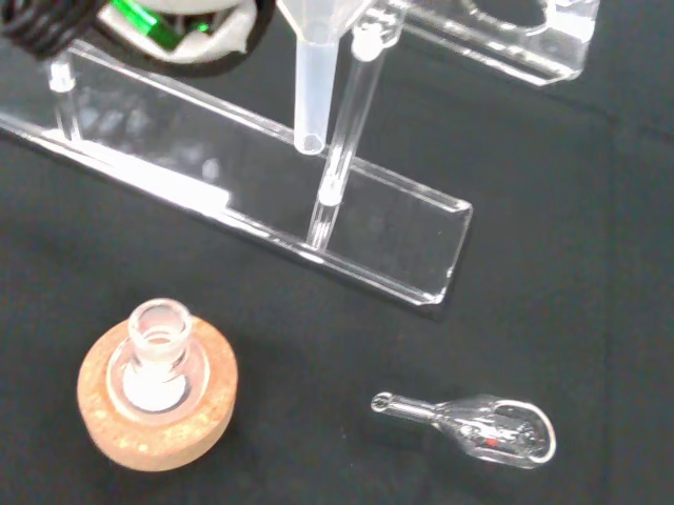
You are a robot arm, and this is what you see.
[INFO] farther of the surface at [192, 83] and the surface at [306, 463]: The surface at [192, 83]
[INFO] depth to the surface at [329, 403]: 0.375 meters
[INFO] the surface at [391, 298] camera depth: 0.426 meters
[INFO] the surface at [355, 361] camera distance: 0.394 meters
